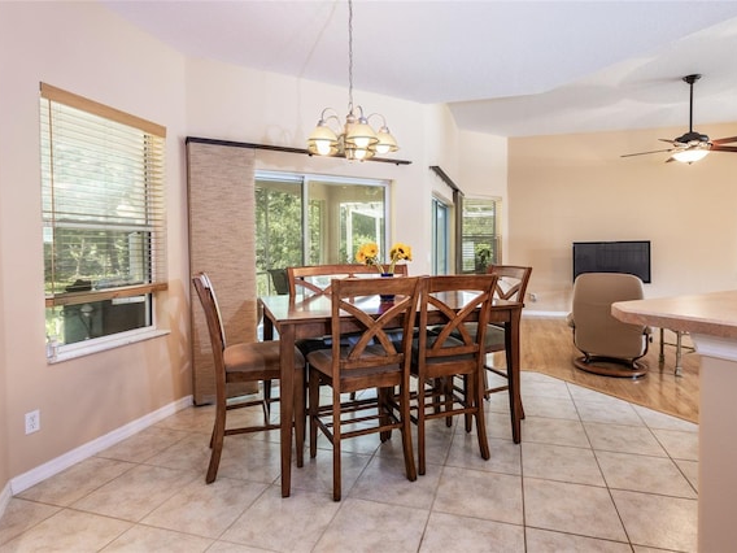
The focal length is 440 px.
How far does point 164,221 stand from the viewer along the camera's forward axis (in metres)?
3.23

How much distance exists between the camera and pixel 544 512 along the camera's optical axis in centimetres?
202

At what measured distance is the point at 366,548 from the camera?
1.77m

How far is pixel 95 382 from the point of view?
8.74 feet

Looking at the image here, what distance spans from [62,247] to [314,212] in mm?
2182

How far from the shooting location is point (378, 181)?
4449 mm

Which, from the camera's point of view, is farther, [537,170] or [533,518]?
[537,170]

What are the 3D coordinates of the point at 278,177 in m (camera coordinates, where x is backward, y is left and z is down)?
(-4.01, 0.83, -0.91)

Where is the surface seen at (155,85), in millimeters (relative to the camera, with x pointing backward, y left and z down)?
(-3104, 1513, -1357)

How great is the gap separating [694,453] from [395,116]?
3.63 m

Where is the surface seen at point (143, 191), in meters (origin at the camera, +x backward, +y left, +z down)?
(-3.13, 1.61, -0.61)

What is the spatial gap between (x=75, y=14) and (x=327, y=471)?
296 cm

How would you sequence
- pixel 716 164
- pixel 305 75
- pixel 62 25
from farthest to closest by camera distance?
pixel 716 164 > pixel 305 75 > pixel 62 25

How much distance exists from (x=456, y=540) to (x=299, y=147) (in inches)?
127

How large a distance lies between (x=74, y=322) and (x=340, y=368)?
173cm

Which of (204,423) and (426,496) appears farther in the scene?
(204,423)

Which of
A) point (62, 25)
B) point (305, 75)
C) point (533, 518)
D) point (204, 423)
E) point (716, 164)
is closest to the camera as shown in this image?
point (533, 518)

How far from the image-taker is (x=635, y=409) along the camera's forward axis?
3.32 meters

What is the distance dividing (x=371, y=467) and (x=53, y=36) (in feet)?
9.64

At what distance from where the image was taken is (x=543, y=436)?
2838mm

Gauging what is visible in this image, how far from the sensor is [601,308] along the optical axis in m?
4.27

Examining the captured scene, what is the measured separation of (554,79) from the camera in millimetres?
4036

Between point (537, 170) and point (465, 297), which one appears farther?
point (537, 170)
